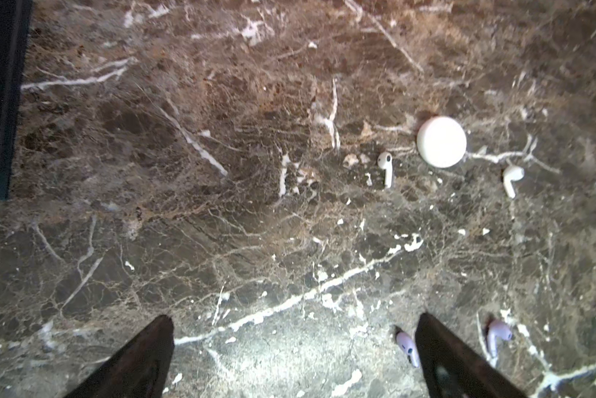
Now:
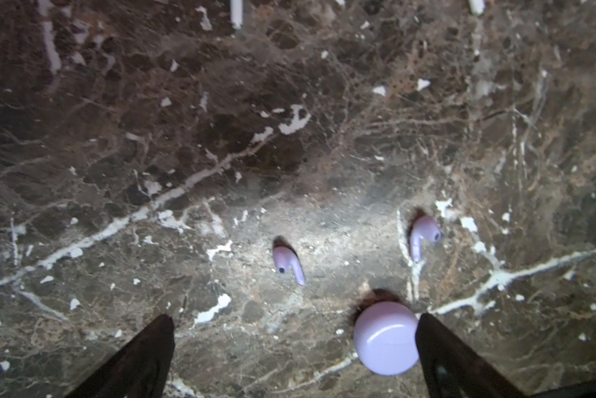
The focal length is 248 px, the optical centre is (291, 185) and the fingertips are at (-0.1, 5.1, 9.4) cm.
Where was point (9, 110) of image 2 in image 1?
[246, 213]
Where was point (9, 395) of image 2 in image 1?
out of view
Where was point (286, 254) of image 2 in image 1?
[404, 340]
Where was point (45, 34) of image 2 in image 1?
[281, 174]
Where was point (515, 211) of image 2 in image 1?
[551, 323]
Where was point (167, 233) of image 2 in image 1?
[325, 312]
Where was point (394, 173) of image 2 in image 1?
[473, 286]
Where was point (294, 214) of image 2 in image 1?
[411, 308]
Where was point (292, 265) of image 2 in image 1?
[411, 349]
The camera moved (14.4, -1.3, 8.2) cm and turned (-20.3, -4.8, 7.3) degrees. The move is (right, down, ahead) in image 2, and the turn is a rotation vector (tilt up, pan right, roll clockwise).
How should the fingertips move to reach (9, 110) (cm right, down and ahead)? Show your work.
In image 1: (246, 213)
Lens distortion: small
Without the rotation = (246, 213) rotated by (20.3, 4.8, -7.3) degrees = (265, 128)
Shift in x = 265 - 9 = 256 px
Pixels from centre = 265 - 291 = -26 px
Depth = (focal length * move right - pixels from centre * move ahead) / shift = (248 * 14.4 - (-26) * 8.2) / 256 = (3571.2 - (-213.2)) / 256 = 3784.4 / 256 = 14.8 cm
Right of the camera: about -16.9 cm
Down from the camera: about -4.2 cm
Offset = (right, down, depth) - fingertips = (-16.9, -4.2, 14.8) - (-0.1, 5.1, 9.4) = (-16.8, -9.3, 5.4) cm
Would the fingertips close on that exact spot? no
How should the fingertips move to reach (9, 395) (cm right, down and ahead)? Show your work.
In image 1: out of view, so can't triangulate
Depth: about 18.2 cm
Right of the camera: about -20.7 cm
Down from the camera: about 14.5 cm
Offset = (right, down, depth) - fingertips = (-20.7, 14.5, 18.2) - (-0.1, 5.1, 9.4) = (-20.6, 9.4, 8.8) cm
Would the fingertips close on that exact spot? no
